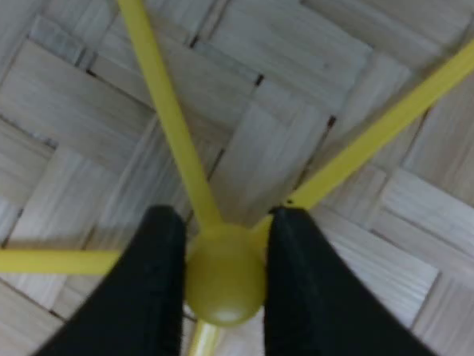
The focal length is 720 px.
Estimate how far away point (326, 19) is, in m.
0.149
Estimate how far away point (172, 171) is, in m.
0.147
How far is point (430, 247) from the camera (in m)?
0.147
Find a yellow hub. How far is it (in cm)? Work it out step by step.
Location: (227, 285)
Endpoints: (225, 225), (225, 326)
Size in the image = 326 − 225 = 101 px
True size ≈ 1.6 cm
Distance = focal length × true size ÷ size in the image = 720 × 1.6 ÷ 101 = 11.4 cm
